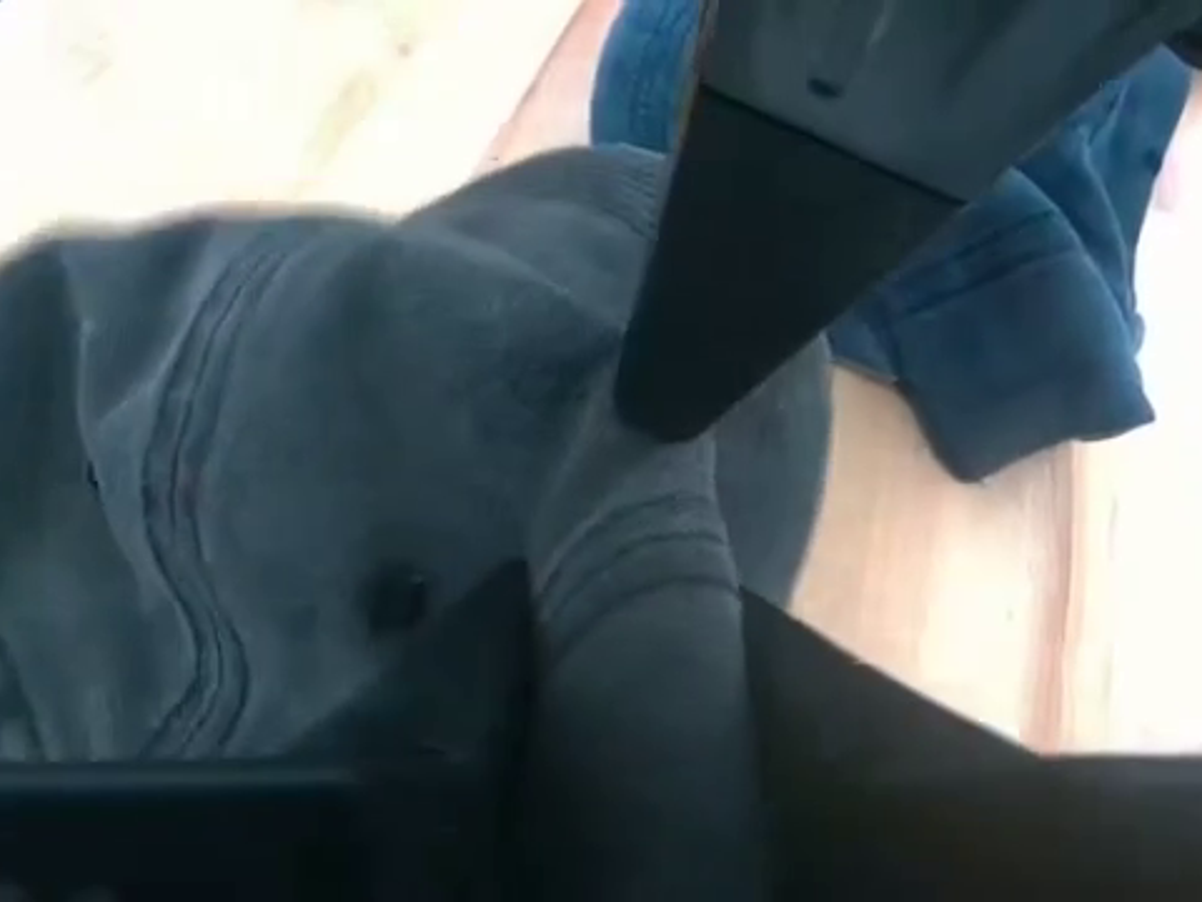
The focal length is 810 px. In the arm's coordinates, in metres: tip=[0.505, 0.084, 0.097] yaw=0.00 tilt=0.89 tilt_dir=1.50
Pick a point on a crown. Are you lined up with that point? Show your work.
Crown: at (627, 537)
Spot straight below the gripper: (609, 594)
Offset right in the picture ≈ 0.000 m
Offset up in the picture ≈ 0.001 m
Picture right, in the arm's axes = (cos(yaw), sin(yaw)) = (cos(0.00), sin(0.00)) = (1.000, 0.000)
Picture up, in the arm's axes = (-sin(yaw), cos(yaw)) = (0.000, 1.000)
Move = offset right * picture right + offset up * picture up = 0.000 * (1.000, 0.000) + 0.001 * (0.000, 1.000) = (0.000, 0.001) m
Target = tip + move = (0.505, 0.084) + (0.000, 0.001) = (0.505, 0.085) m
Distance to move = sqrt(0.000^2 + 0.001^2) = 0.001 m
Lined up (within 0.02 m)? 0.001 < 0.02, so yes
